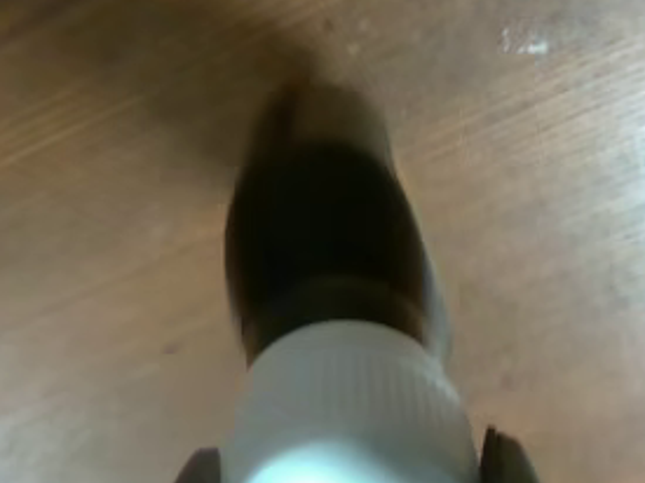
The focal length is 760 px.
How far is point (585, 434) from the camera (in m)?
0.251
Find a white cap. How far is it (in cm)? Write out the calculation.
Location: (348, 458)
Edge pixels: (226, 472), (474, 472)
Apparent size = 474 - 226 = 248 px
Physical size ≈ 2.6 cm
Depth = focal length × physical size / apparent size = 760 × 2.6 / 248 = 8.0 cm
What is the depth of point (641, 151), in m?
0.203
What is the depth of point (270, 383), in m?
0.087
